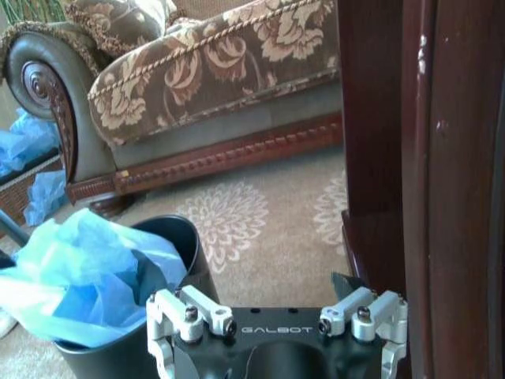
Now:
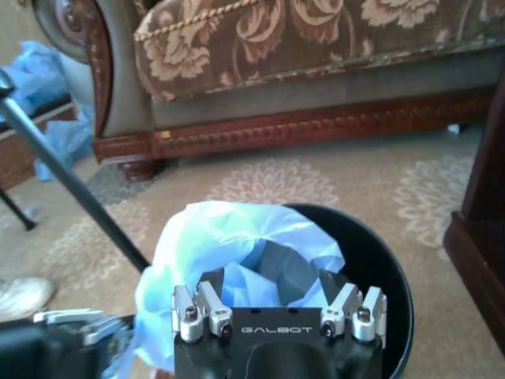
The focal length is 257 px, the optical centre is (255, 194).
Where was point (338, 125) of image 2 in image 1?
[268, 147]
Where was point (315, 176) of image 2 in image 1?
[254, 194]
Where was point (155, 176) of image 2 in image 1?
[123, 211]
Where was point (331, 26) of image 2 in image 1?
[239, 66]
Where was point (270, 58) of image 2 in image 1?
[194, 99]
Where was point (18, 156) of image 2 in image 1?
[10, 207]
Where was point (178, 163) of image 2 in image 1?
[146, 196]
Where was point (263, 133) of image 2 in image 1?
[206, 162]
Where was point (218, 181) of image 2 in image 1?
[173, 209]
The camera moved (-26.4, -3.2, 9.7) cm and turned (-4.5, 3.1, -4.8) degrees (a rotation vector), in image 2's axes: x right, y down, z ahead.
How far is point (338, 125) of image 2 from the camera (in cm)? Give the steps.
Same point in image 1: (268, 147)
Lens distortion: small, but non-square pixels can throw off triangulation
Depth by eye: about 85.0 cm
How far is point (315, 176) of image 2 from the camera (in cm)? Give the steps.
Same point in image 1: (254, 194)
Lens distortion: small
Corrected for the turn = (254, 194) rotated by (4.5, -3.1, 4.8) degrees = (241, 173)
Parallax in x = 241 - 315 = -74 px
Pixels from centre = 241 - 255 = -14 px
Depth = (focal length * move right - pixels from centre * move ahead) / parallax = (257 * (-26.4) - (-14) * 9.7) / (-74) = (-6784.8 - (-135.8)) / (-74) = -6649 / (-74) = 89.9 cm
